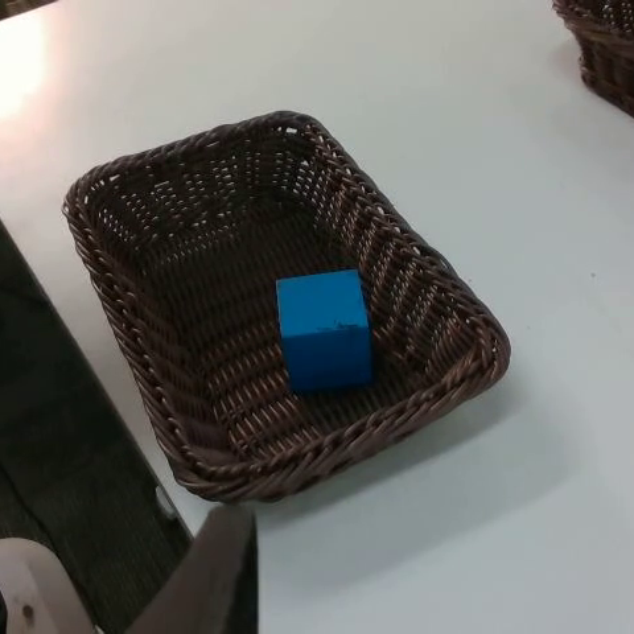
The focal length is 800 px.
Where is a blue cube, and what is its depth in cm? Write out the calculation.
Location: (325, 332)
Edges: (317, 274), (332, 388)
Apparent span = √((332 - 317)² + (388 - 274)²) = 115 px
Physical span ≈ 6.9 cm
Depth = focal length × physical span / apparent span = 800 × 6.9 / 115 = 48.0 cm
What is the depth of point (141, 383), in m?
0.436
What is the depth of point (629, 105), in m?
0.652
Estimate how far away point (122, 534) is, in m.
1.329
